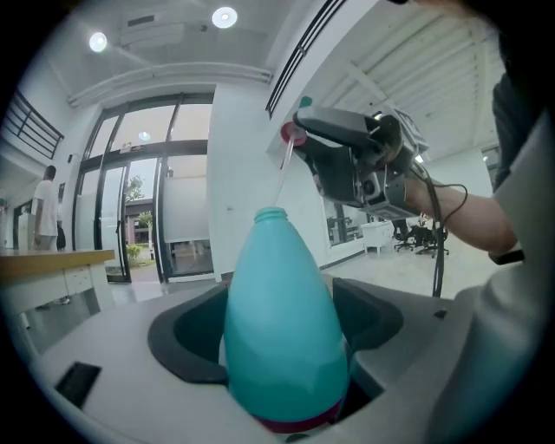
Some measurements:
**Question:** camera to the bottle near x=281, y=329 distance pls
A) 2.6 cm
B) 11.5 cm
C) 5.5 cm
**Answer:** C

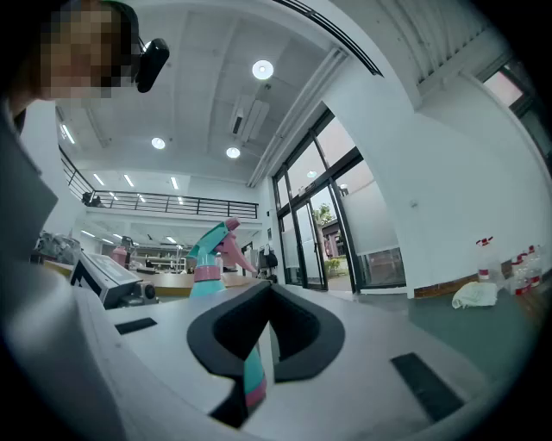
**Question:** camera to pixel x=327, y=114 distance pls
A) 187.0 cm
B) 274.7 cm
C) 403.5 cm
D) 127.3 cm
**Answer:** B

